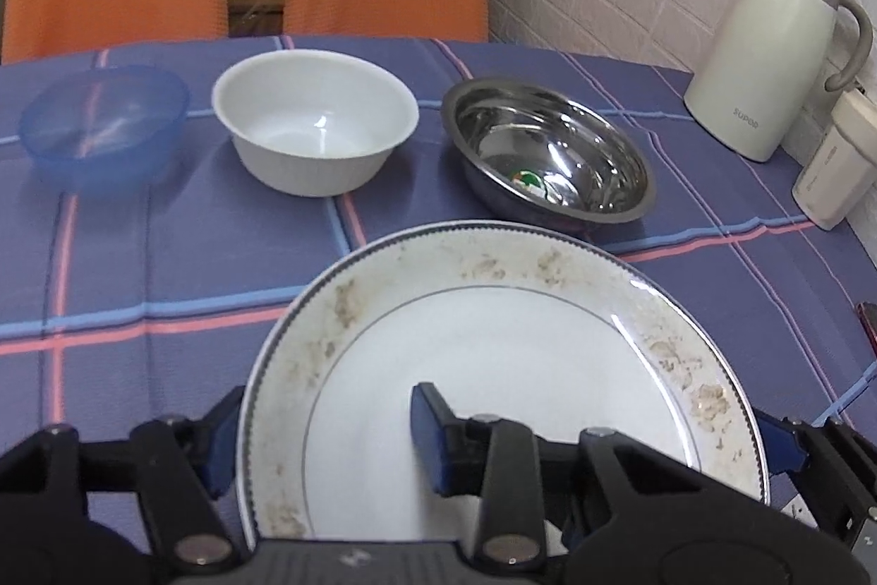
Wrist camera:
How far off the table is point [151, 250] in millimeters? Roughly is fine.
0
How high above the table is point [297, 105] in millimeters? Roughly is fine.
18
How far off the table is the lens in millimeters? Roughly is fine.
199
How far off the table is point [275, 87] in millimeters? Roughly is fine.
29
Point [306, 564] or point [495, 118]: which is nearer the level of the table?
point [495, 118]
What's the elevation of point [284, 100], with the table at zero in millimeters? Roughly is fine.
21
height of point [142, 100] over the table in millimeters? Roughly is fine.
17
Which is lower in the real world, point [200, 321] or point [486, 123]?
point [200, 321]
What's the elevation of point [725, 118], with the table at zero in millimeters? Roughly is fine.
27
